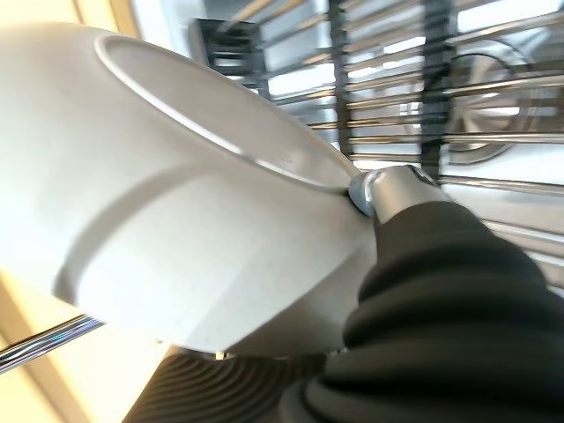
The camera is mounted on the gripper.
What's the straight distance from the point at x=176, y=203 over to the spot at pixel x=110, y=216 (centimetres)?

1.5 centimeters.

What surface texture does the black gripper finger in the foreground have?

Ribbed, with rounded ridges

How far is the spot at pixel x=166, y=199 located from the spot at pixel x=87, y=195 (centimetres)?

1.8 centimeters.

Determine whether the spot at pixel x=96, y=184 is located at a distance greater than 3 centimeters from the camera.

Yes.

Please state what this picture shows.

The picture shows a close view of a smooth, pale dish-like object next to a black ribbed gripper, with a metal rack and a sink drain in the background.

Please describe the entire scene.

A pale, smooth piece of dishware with a raised ring on its surface is tilted beside a black ribbed gripper. Behind it are a rack of metal bars with dark cross-pieces and what appears to be a metallic sink with a round drain. A light yellowish surface is visible along the left side.

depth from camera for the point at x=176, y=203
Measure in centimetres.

7.0 centimeters.

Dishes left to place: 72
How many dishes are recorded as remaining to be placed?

There are 72 dishes remaining to be placed.

